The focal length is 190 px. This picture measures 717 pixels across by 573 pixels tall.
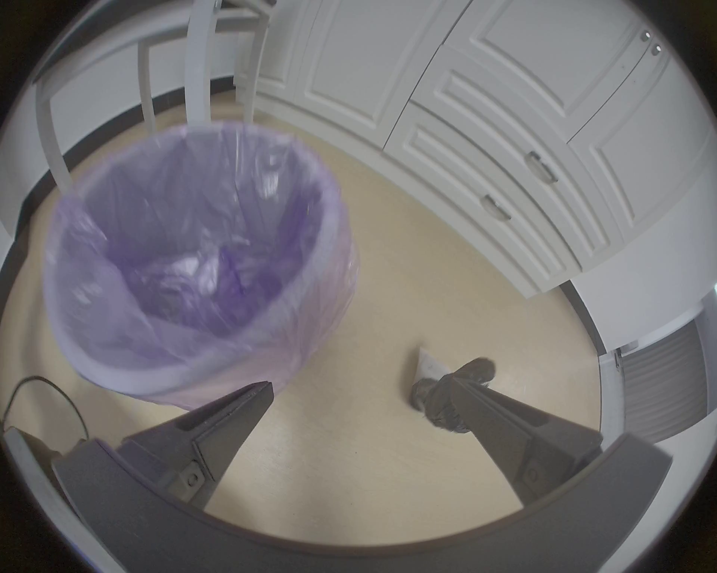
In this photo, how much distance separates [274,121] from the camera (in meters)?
0.59

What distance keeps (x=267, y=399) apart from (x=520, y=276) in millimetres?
851

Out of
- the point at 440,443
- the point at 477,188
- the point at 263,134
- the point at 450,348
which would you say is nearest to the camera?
the point at 263,134

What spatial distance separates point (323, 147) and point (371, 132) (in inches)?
7.27

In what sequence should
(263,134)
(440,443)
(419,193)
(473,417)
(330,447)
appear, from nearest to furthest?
(473,417), (263,134), (330,447), (440,443), (419,193)

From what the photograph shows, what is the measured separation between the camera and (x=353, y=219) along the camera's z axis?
0.47 meters

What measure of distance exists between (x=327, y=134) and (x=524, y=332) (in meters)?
1.02

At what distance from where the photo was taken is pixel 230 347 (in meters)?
0.07

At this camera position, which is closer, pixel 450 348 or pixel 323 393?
pixel 323 393

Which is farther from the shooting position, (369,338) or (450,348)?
(450,348)

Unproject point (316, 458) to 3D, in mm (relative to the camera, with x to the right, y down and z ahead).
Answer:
(-65, 264, 233)

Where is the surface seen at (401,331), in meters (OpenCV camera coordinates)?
(0.087, 0.091, 0.384)

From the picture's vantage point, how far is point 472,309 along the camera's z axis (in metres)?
0.50

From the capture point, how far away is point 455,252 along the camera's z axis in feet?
1.90

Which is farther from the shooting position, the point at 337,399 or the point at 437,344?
the point at 437,344

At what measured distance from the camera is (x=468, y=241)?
0.64 meters

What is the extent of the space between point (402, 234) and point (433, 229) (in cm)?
14.7

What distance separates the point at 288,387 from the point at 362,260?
290mm

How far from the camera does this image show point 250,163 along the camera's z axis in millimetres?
150

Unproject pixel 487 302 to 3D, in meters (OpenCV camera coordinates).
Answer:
(0.403, 0.049, 0.536)

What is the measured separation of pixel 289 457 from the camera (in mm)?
222

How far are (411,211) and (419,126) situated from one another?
0.26 metres

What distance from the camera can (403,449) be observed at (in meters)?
0.28
